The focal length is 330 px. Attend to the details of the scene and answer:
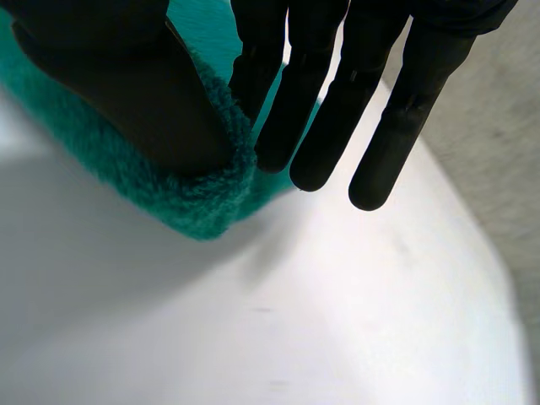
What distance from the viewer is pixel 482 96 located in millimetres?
566

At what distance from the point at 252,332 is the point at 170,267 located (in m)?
0.051

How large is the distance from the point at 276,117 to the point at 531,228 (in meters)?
0.653

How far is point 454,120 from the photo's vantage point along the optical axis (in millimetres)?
598

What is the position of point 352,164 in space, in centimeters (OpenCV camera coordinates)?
(8.4, -3.5, 32.9)

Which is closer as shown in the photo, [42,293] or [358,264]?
[42,293]

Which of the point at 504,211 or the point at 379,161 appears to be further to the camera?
the point at 504,211

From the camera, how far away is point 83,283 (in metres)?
0.119

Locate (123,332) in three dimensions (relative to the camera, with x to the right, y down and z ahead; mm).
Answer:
(-52, 48, 120)

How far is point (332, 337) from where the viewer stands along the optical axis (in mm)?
194

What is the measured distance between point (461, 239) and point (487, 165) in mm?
196

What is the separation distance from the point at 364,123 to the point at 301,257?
0.264 m

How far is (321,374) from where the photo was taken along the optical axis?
0.176m

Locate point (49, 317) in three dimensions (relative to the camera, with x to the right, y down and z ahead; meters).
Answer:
(-0.071, 0.038, 0.107)

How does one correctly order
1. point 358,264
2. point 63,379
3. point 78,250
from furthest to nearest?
1. point 358,264
2. point 78,250
3. point 63,379

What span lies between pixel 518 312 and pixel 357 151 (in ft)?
1.805

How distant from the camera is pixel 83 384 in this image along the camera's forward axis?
0.344 ft

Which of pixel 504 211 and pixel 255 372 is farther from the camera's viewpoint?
pixel 504 211

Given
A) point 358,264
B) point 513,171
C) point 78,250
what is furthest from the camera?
point 513,171

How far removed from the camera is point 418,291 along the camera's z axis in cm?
30.0

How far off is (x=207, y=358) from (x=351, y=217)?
177 mm

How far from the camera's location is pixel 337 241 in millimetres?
246

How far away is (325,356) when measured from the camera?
0.601 ft
